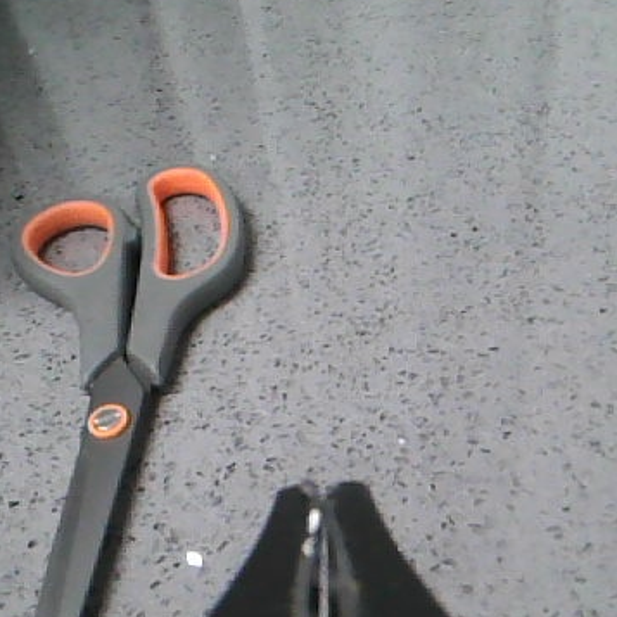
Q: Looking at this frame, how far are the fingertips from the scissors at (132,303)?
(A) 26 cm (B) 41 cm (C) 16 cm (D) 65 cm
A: C
